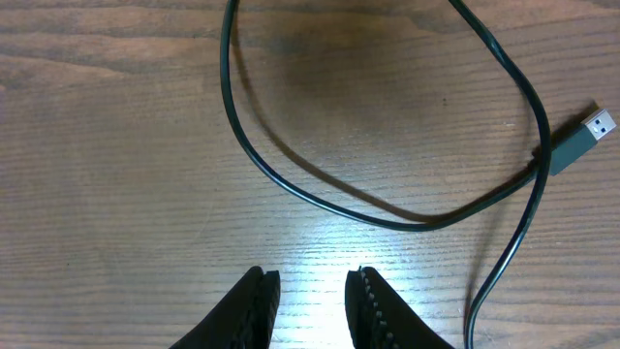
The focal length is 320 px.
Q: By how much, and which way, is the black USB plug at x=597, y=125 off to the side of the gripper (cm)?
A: right by 15.2 centimeters
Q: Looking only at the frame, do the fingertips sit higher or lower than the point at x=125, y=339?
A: higher
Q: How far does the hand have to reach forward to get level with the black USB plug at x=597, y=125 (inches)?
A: approximately 3.5 inches
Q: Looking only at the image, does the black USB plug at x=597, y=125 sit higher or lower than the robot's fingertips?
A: higher
